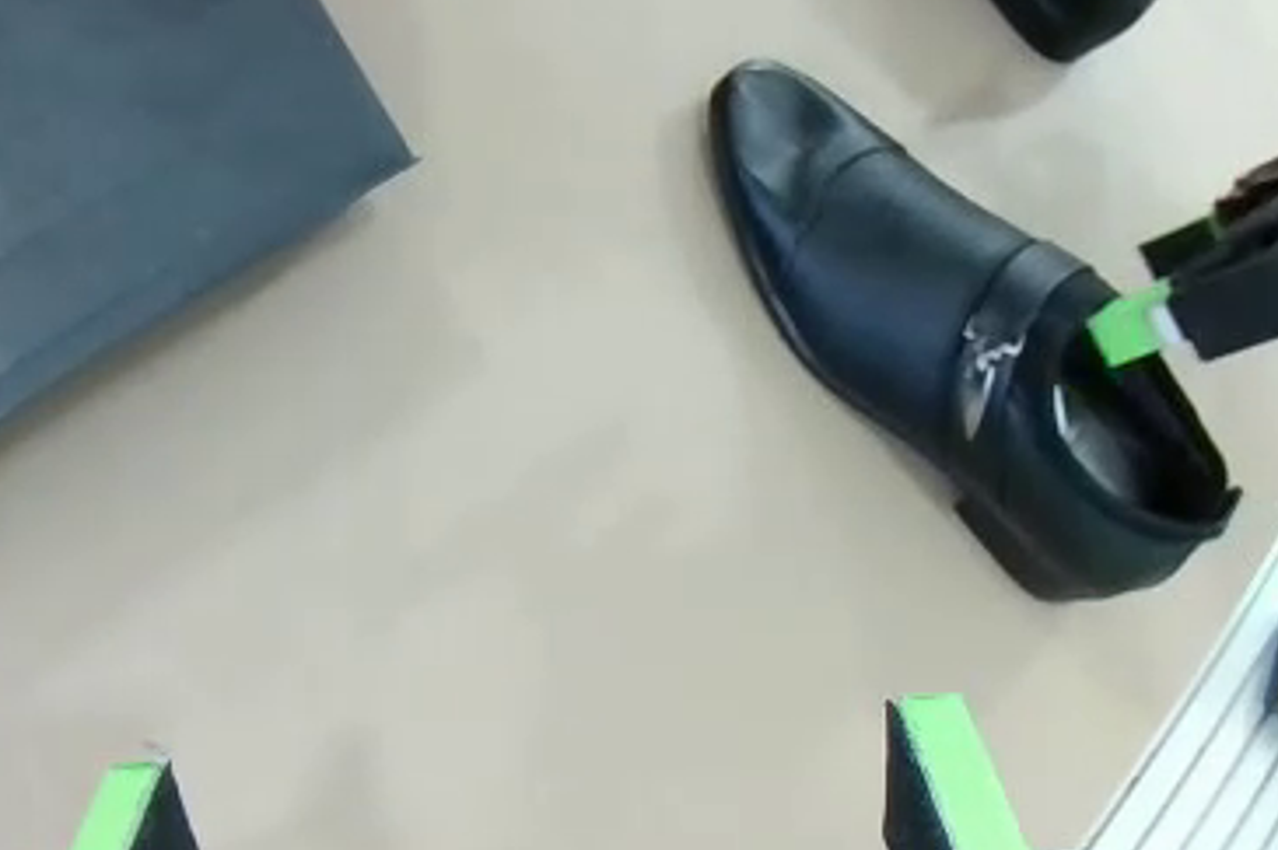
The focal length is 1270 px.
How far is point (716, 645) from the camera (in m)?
0.473
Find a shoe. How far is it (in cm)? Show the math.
Position in the image: (940, 316)
Edge pixels: (863, 413), (1038, 241)
Apparent span = sqrt((1038 - 863)^2 + (413 - 241)^2) = 245 px
Real span ≈ 9.9 cm
Distance = focal length * real span / apparent span = 1270 * 9.9 / 245 = 51.3 cm
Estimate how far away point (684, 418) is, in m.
0.496
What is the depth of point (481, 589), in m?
0.453
